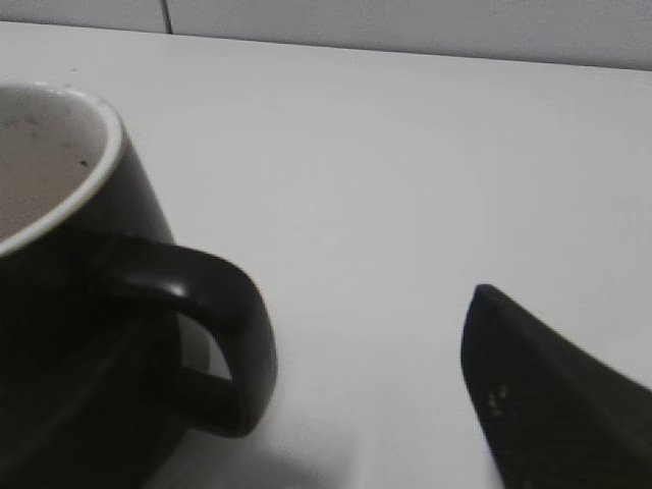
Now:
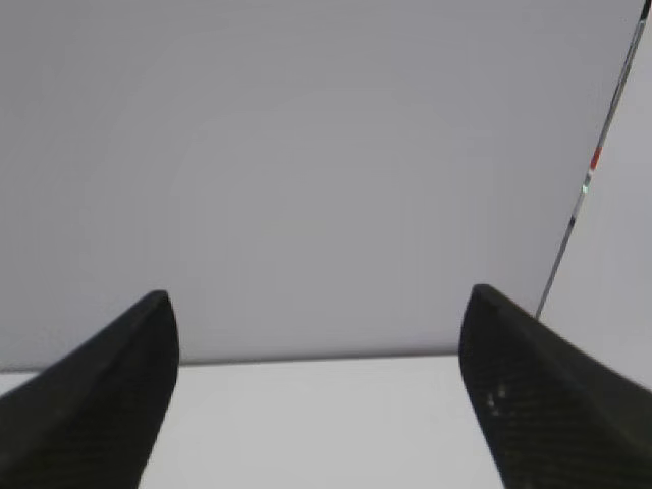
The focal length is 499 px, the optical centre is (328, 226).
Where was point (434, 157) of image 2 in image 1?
out of view
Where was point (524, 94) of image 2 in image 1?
out of view
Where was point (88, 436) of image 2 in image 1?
on the gripper
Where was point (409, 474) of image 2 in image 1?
[590, 121]
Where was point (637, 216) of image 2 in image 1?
out of view
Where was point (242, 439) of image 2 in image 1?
[442, 89]
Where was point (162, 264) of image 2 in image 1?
out of view
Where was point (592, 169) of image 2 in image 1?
out of view
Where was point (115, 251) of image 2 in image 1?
out of view
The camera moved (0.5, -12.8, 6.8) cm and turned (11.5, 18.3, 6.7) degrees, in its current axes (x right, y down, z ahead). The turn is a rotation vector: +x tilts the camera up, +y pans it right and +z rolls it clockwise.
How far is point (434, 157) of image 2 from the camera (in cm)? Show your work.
In image 1: out of view, so can't triangulate
Estimated depth ≈ 26.0 cm
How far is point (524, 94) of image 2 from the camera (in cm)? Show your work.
In image 1: out of view, so can't triangulate
Estimated depth ≈ 25.1 cm
